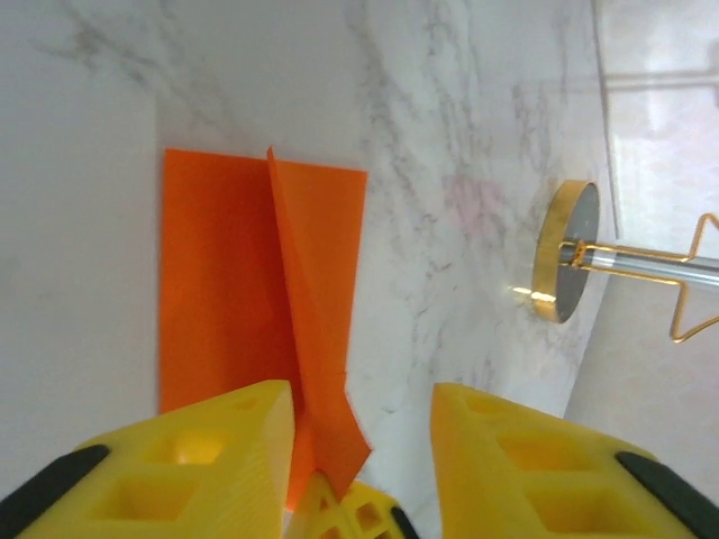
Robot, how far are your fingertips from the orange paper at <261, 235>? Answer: Approx. 90 mm.
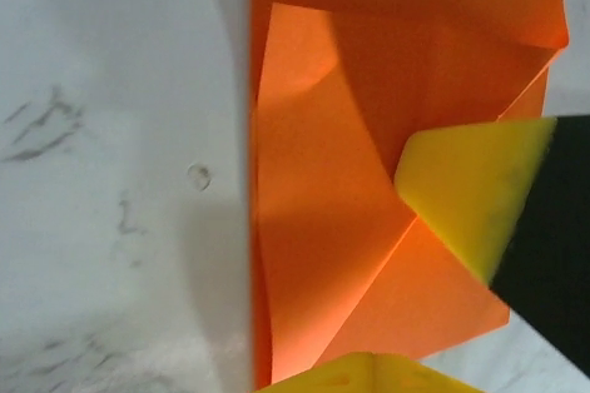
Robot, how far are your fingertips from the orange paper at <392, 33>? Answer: Approx. 76 mm.
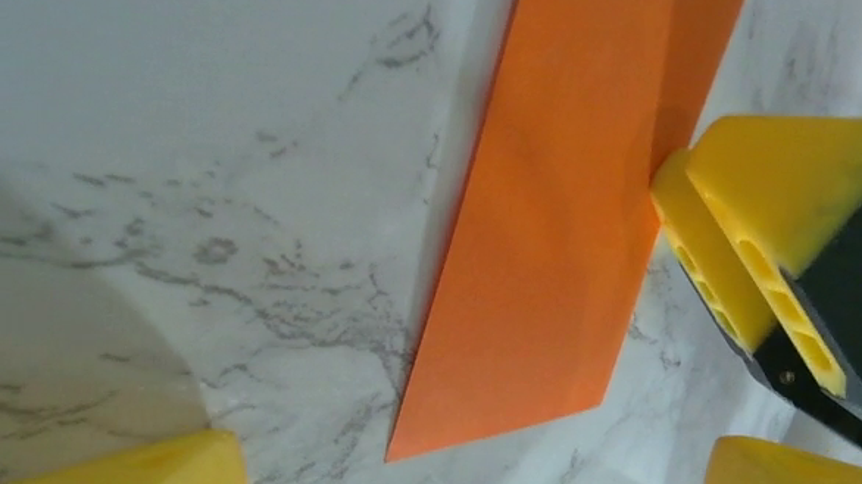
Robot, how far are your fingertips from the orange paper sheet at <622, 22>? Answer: Approx. 103 mm.
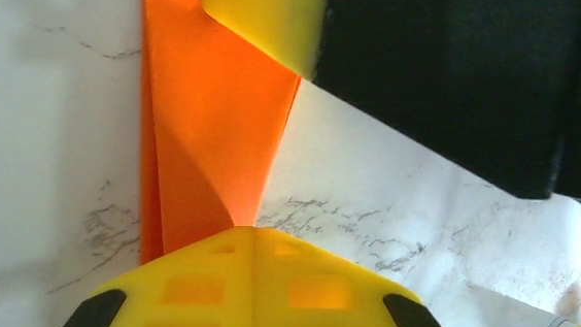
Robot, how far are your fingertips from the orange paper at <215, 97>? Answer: Approx. 37 mm.
